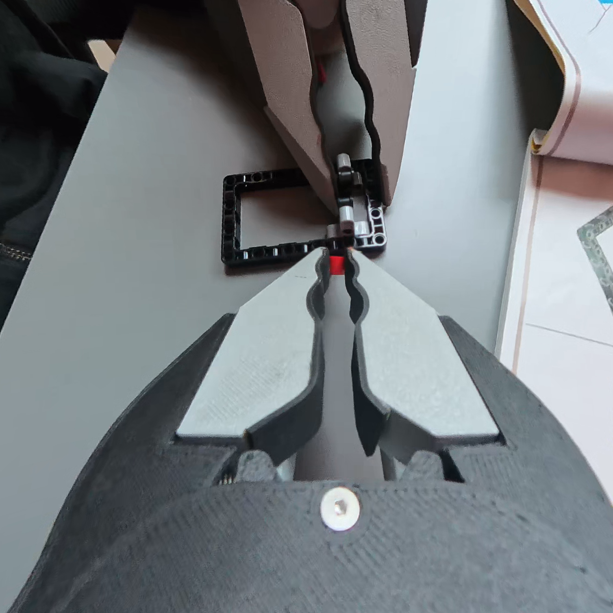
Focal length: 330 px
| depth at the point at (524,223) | 15.6 cm |
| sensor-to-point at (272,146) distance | 20.1 cm |
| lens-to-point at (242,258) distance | 17.6 cm |
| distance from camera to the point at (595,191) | 15.4 cm |
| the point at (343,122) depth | 19.7 cm |
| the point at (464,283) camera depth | 15.9 cm |
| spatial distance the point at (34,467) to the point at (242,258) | 13.5 cm |
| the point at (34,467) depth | 17.1 cm |
